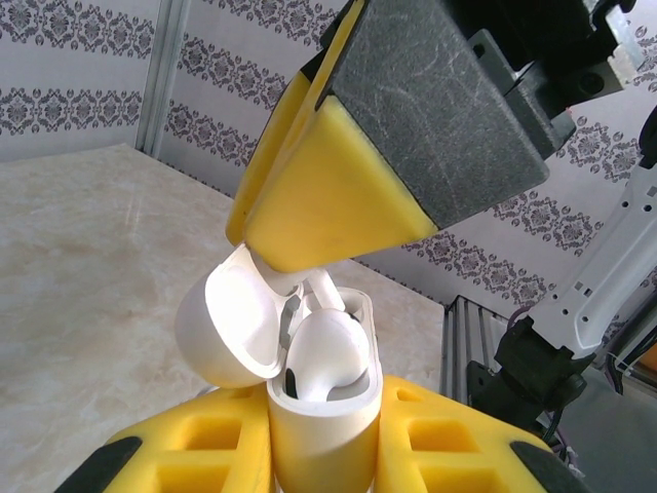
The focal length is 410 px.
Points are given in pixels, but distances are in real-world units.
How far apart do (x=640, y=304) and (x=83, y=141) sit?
1.031 metres

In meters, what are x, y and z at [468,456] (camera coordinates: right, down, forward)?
(0.023, 0.033, 0.063)

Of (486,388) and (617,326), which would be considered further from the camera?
(617,326)

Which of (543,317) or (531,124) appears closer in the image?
(531,124)

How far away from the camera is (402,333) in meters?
0.608

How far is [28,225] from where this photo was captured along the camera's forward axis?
0.495 meters

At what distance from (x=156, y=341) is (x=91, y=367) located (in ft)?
0.216

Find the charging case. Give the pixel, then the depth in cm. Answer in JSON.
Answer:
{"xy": [320, 421], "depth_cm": 6.9}

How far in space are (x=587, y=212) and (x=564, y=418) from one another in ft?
1.111

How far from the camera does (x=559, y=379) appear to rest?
1.361 ft

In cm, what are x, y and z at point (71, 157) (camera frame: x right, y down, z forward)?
(-42.9, -15.8, 68.5)

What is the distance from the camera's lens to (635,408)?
2.210 ft

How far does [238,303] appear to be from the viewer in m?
0.078

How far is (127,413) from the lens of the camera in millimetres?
340

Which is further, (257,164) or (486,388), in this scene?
(486,388)

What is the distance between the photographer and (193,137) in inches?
33.66

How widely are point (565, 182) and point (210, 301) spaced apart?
2.449 ft

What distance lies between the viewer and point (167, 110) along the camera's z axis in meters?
0.851
